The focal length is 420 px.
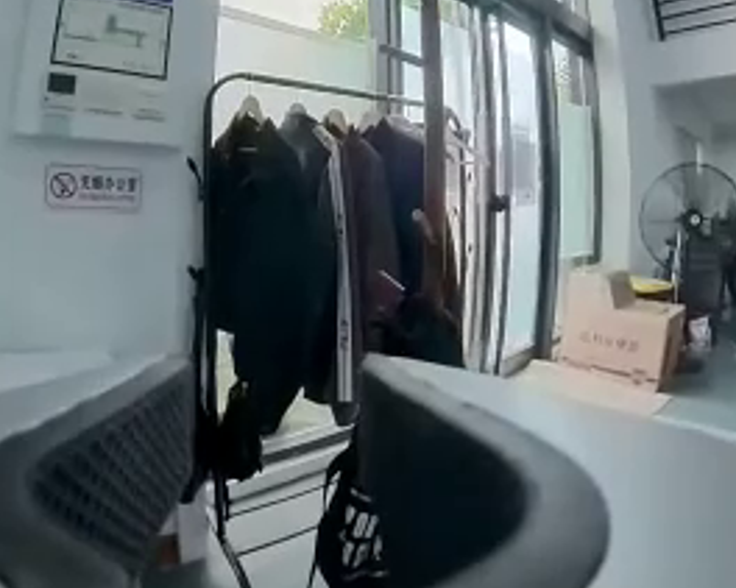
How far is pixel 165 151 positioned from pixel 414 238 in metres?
0.72

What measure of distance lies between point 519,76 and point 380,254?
2186 mm

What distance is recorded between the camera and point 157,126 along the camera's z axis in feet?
2.95

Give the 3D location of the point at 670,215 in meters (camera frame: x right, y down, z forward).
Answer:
(2.933, -0.560, 3.766)

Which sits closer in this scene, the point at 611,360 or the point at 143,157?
the point at 143,157

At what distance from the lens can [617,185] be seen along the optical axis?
3449 mm

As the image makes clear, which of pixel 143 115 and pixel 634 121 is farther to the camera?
pixel 634 121

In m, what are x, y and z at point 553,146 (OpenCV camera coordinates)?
(1.369, -0.981, 2.869)

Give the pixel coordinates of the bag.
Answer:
(344, 533)

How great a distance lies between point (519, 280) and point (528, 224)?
0.38 metres

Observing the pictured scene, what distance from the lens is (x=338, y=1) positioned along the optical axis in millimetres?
1573

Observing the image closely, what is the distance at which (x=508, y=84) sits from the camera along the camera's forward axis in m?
2.37

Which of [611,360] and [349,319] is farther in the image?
[611,360]

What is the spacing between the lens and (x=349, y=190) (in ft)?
3.31

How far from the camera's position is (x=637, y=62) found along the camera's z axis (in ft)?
11.07

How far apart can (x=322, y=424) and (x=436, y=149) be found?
1.66 m

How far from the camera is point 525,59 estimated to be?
2.61 meters

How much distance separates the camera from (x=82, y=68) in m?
0.74
